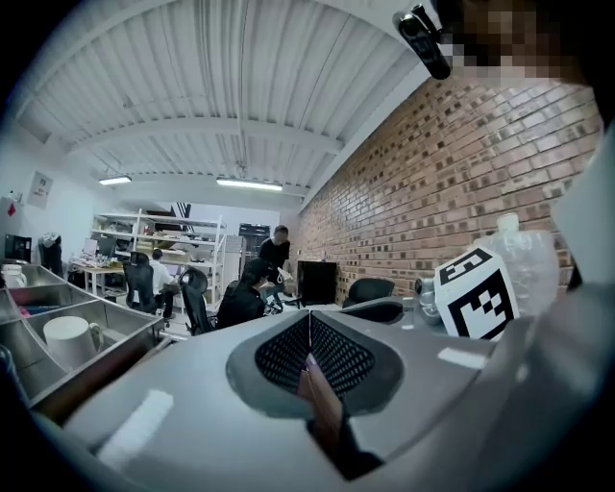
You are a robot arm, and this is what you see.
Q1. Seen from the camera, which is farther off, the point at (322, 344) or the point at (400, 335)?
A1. The point at (322, 344) is the farther one.

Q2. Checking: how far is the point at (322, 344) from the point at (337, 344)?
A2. Somewhere around 0.8 inches.

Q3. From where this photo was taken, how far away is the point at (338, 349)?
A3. I'd say 2.8 inches.

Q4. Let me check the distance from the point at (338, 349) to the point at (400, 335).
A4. Somewhere around 1.4 inches.

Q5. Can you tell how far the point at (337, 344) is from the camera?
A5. It's roughly 2.9 inches from the lens.

